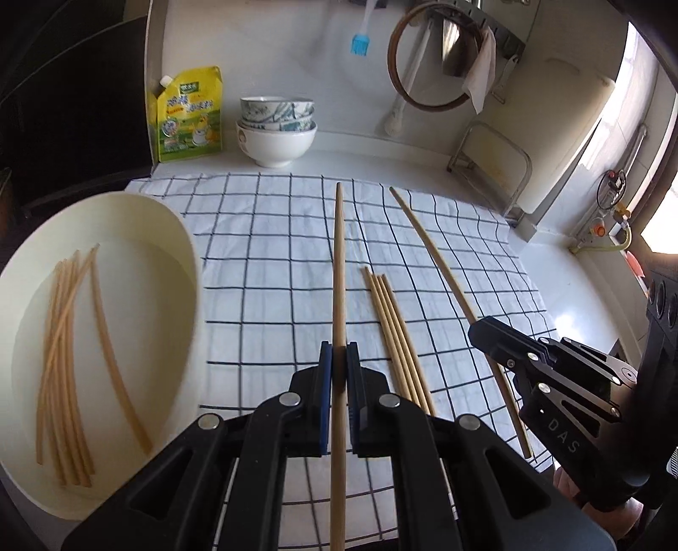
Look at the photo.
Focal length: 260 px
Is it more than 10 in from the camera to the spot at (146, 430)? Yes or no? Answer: no
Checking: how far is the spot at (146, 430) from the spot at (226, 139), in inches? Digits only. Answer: 19.0
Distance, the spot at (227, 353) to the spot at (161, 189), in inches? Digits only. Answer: 11.0
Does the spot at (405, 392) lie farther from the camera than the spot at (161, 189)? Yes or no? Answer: no
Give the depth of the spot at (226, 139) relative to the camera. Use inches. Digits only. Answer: 16.1
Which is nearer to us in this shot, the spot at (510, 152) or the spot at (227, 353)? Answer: spot at (227, 353)
